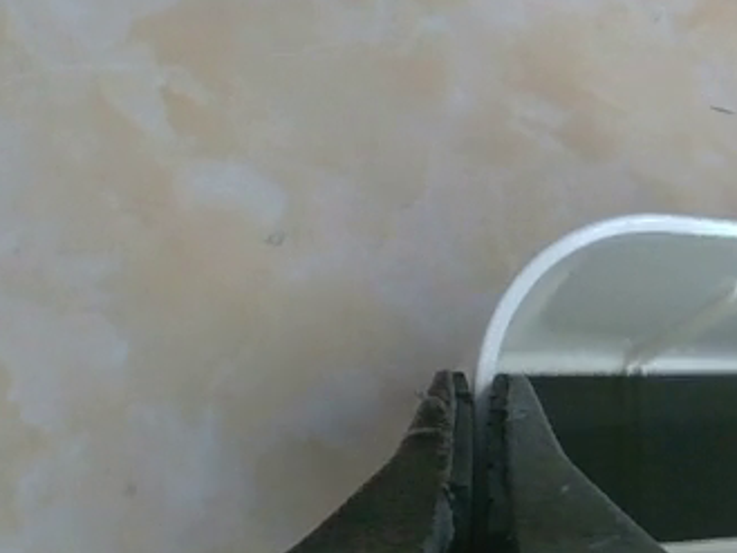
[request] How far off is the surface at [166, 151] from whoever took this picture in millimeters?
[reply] 234 mm
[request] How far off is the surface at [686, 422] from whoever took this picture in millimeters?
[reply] 189 mm
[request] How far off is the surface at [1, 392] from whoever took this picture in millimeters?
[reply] 211 mm
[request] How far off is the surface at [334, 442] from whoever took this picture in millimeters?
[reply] 217 mm
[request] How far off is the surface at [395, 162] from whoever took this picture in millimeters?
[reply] 241 mm
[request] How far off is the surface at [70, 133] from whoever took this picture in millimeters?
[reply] 232 mm
